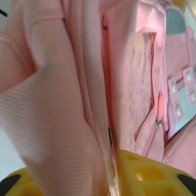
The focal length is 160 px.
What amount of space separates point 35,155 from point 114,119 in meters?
0.055

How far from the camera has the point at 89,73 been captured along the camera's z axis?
94mm

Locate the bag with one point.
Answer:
(60, 90)

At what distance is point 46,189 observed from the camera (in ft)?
0.196

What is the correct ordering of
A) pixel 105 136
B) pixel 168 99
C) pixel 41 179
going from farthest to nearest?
pixel 168 99
pixel 105 136
pixel 41 179

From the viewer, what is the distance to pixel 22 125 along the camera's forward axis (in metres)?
0.061

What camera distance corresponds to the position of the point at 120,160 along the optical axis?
80 millimetres

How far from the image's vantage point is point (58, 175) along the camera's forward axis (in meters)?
0.061

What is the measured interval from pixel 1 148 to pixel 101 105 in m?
0.125

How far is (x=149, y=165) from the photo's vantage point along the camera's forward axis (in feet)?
0.238

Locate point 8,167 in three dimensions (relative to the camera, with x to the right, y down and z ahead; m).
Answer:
(-0.091, 0.071, 0.161)

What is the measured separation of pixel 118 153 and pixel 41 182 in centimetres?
4.2

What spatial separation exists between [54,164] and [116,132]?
0.050m

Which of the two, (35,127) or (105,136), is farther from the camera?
(105,136)

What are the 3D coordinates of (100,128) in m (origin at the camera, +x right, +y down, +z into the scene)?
(0.001, 0.017, 0.092)

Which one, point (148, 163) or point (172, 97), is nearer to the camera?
point (148, 163)

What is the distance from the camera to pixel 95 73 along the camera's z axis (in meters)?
0.094

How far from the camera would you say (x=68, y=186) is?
62mm
